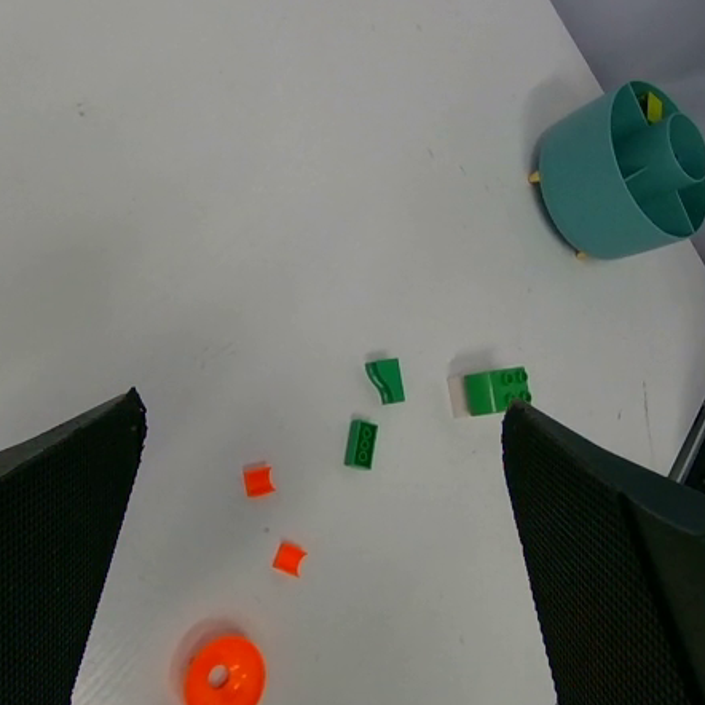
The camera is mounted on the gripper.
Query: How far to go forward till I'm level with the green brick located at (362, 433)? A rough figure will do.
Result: Estimated 14 cm.
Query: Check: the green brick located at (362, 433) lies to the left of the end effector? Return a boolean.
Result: false
